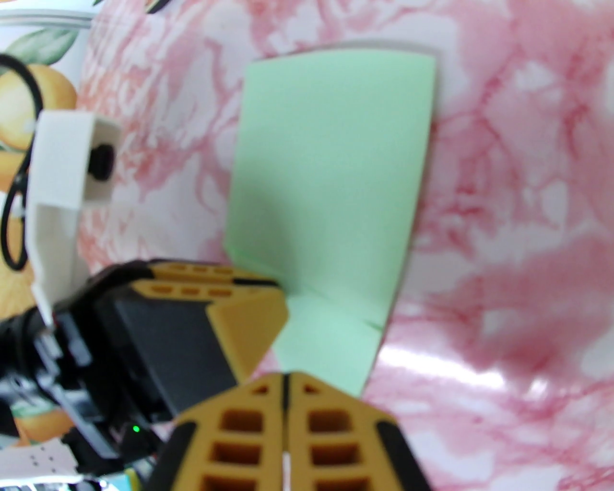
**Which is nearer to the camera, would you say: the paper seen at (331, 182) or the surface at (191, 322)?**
surface at (191, 322)

